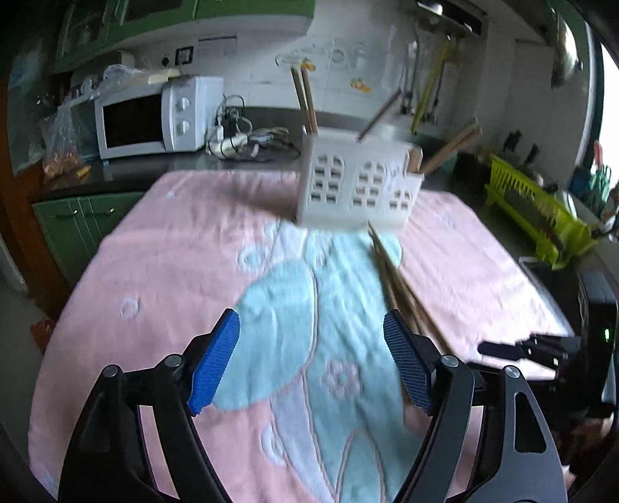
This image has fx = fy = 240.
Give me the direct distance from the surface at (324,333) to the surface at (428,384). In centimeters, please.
17 cm
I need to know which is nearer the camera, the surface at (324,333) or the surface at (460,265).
the surface at (324,333)
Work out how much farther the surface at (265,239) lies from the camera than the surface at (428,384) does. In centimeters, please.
27 cm
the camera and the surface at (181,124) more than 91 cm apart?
no
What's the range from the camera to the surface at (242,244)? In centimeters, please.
31 cm
